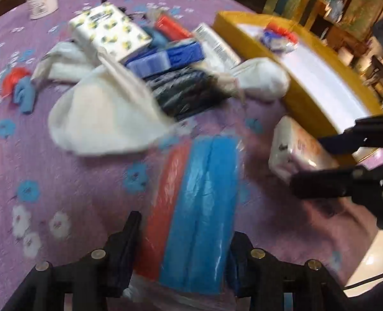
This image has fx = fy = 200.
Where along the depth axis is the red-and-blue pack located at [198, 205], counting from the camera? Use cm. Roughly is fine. 9
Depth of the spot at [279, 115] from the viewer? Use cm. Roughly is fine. 21
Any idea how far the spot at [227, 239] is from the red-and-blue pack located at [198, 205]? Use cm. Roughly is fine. 2
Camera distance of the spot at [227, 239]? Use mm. 84
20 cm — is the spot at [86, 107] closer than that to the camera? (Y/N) Y
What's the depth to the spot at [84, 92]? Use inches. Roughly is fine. 4
